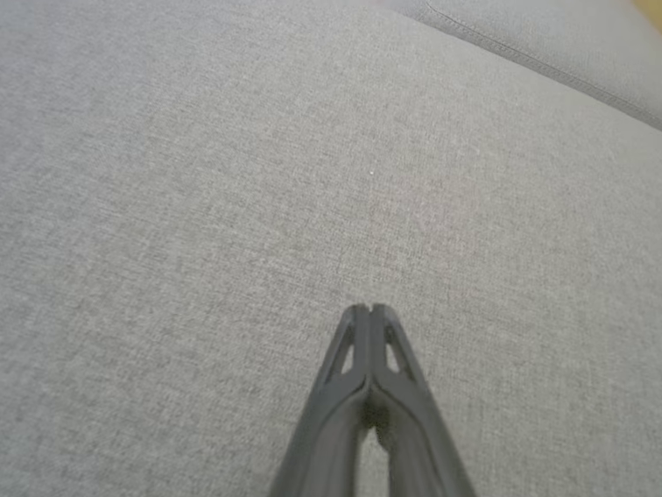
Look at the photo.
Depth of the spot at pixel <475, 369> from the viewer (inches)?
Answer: 5.9 inches
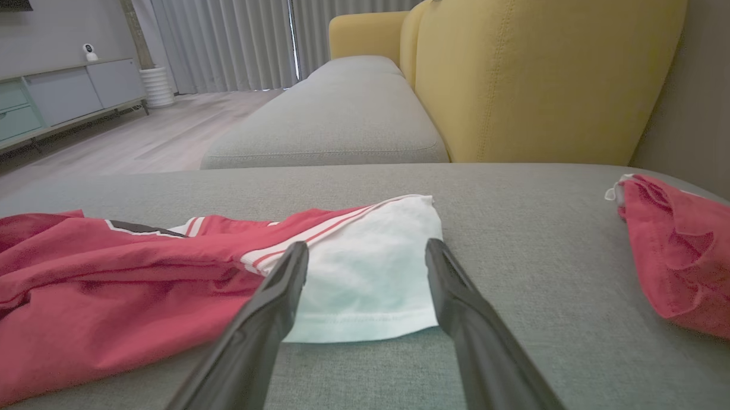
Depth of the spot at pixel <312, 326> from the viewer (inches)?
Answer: 6.7 inches
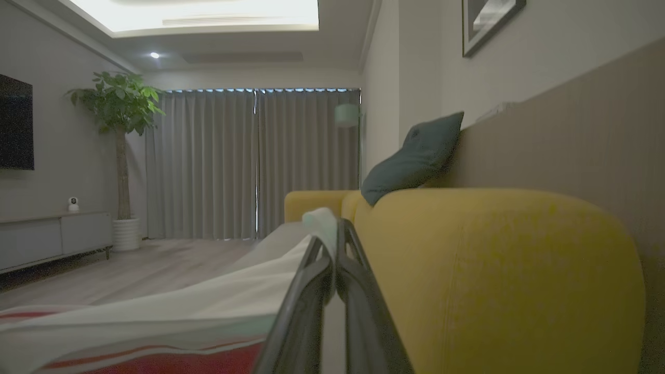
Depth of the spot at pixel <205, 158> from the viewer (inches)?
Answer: 138.4 inches
